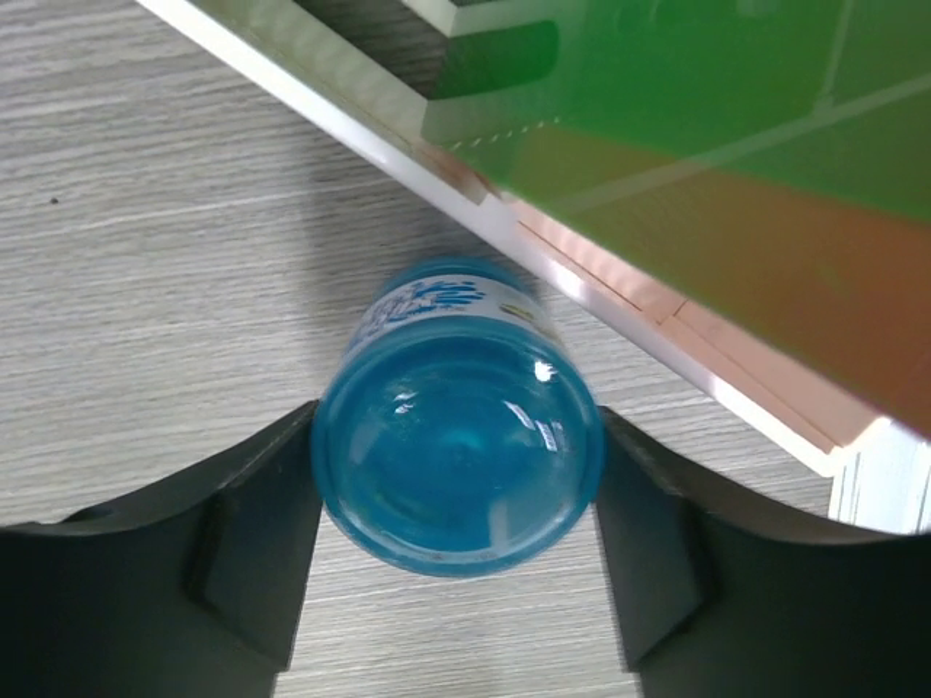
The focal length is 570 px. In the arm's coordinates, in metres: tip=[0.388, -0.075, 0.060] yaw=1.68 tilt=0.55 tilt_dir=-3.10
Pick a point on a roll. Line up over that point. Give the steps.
Roll: pixel (454, 496)
Spot straight below the gripper: (457, 417)
Offset right in the picture ≈ -0.001 m
Offset up in the picture ≈ -0.003 m
Picture right, in the arm's axes = (cos(yaw), sin(yaw)) = (cos(1.68), sin(1.68)) = (-0.109, 0.994)
Picture up, in the arm's axes = (-sin(yaw), cos(yaw)) = (-0.994, -0.109)
Move = offset right * picture right + offset up * picture up = -0.001 * (-0.109, 0.994) + (-0.003) * (-0.994, -0.109) = (0.003, -0.001) m
Target = tip + move = (0.388, -0.075) + (0.003, -0.001) = (0.391, -0.076) m
Length of the move = sqrt(0.003^2 + (-0.001)^2) = 0.003 m
Lined up before the move (within 0.02 m)? 0.003 < 0.02, so yes
